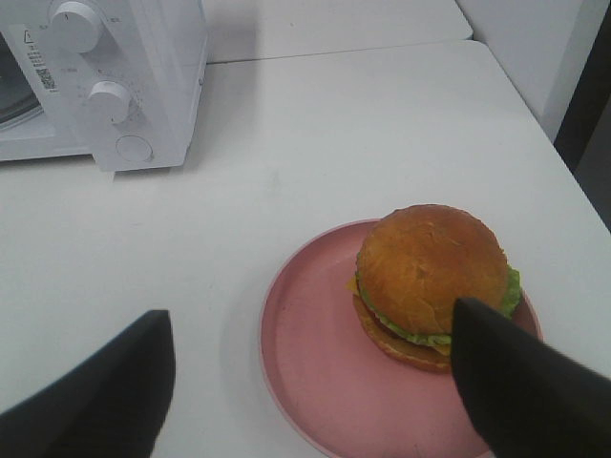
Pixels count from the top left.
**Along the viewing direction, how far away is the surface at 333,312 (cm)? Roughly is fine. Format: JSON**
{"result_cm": 38}

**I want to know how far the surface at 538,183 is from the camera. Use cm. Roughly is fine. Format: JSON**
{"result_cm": 48}

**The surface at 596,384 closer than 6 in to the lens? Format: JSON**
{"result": true}

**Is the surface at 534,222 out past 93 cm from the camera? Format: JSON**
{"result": false}

